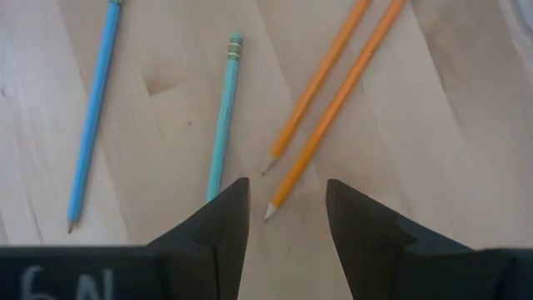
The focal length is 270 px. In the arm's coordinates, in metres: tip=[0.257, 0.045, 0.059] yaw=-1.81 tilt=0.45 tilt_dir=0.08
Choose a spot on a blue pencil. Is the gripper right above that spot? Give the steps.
Blue pencil: pixel (108, 34)
Spot straight below the gripper: (297, 186)
Offset right in the image ≈ -0.133 m
Offset up in the image ≈ 0.107 m
Image right, in the arm's axes = (cos(yaw), sin(yaw)) = (cos(-1.81), sin(-1.81)) = (-0.237, -0.972)
Image up, in the arm's axes = (-sin(yaw), cos(yaw)) = (0.972, -0.237)
Move = offset right * image right + offset up * image up = -0.133 * (-0.237, -0.972) + 0.107 * (0.972, -0.237) = (0.136, 0.104) m
New position = tip + move = (0.257, 0.045) + (0.136, 0.104) = (0.393, 0.149) m
Distance to move = sqrt(0.136^2 + 0.104^2) = 0.171 m
Lined up (within 0.02 m)? 0.171 >= 0.02, so no
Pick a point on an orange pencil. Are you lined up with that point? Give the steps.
Orange pencil: pixel (328, 117)
Spot straight below the gripper: (297, 186)
Offset right in the image ≈ 0.020 m
Offset up in the image ≈ 0.044 m
Image right, in the arm's axes = (cos(yaw), sin(yaw)) = (cos(-1.81), sin(-1.81)) = (-0.237, -0.972)
Image up, in the arm's axes = (-sin(yaw), cos(yaw)) = (0.972, -0.237)
Move = offset right * image right + offset up * image up = 0.020 * (-0.237, -0.972) + 0.044 * (0.972, -0.237) = (0.038, -0.030) m
New position = tip + move = (0.257, 0.045) + (0.038, -0.030) = (0.295, 0.015) m
Distance to move = sqrt(0.038^2 + (-0.030)^2) = 0.048 m
Lined up (within 0.02 m)? 0.048 >= 0.02, so no
